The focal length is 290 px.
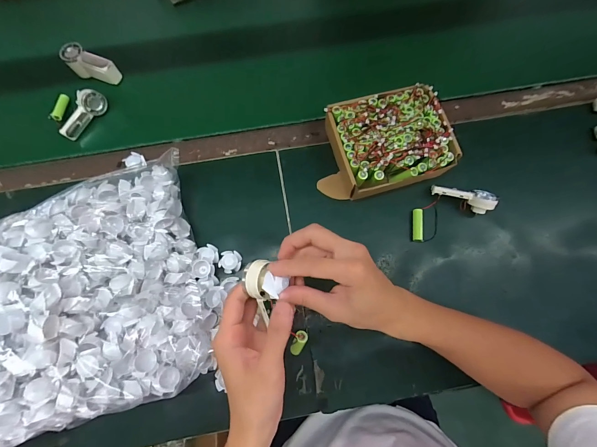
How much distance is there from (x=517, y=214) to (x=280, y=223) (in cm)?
38.4

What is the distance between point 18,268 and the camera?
0.327 m

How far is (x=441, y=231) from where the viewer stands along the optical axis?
1.500 feet

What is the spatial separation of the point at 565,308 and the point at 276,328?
0.444m

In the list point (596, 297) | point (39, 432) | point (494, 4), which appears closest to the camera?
point (39, 432)

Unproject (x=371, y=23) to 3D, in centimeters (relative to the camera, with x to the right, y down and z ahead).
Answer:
(15.6, -43.0, 62.7)

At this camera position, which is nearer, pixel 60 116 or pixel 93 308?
pixel 93 308

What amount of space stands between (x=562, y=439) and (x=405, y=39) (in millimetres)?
686

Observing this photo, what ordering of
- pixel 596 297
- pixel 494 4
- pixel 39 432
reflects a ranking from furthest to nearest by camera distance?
pixel 494 4
pixel 596 297
pixel 39 432

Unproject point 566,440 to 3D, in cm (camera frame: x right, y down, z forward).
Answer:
(23.4, 18.9, 25.5)

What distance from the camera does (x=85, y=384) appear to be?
12.96 inches

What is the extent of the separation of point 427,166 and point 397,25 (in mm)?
384

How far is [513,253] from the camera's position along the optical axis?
0.445m

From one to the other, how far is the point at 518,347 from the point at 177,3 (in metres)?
0.803

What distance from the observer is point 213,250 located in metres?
0.434

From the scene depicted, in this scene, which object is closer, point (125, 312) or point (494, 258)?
point (125, 312)

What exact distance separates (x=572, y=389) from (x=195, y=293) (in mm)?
437

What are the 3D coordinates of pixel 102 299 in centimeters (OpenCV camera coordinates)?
(-23.6, 9.1, 35.2)

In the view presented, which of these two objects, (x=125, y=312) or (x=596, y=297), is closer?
(x=125, y=312)

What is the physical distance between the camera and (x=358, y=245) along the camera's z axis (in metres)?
0.281

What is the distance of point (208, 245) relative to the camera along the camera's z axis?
0.436 metres

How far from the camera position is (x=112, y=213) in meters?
0.382

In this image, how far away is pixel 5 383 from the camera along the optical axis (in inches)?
11.83
